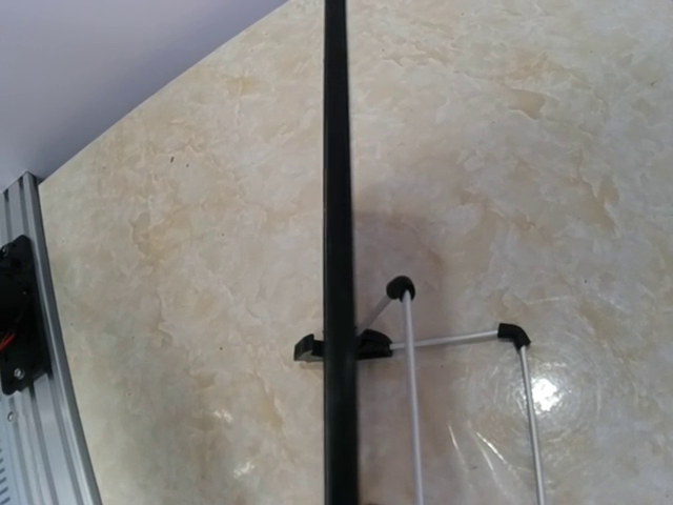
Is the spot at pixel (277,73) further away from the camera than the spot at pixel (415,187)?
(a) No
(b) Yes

(b) Yes

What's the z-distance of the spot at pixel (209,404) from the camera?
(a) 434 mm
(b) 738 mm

(a) 434 mm

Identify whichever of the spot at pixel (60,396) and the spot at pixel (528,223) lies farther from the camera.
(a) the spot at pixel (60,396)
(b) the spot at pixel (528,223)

(a) the spot at pixel (60,396)

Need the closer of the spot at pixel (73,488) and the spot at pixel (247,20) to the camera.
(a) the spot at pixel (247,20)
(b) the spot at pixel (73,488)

(b) the spot at pixel (73,488)

